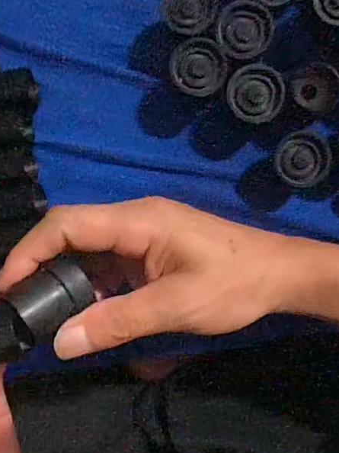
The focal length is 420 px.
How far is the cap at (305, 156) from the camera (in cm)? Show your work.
Edge pixels: (273, 159), (332, 159)
Real span ≈ 3.9 cm
Span in pixels = 332 − 273 = 59 px
Depth = focal length × real span / span in pixels = 420 × 3.9 / 59 = 27.8 cm
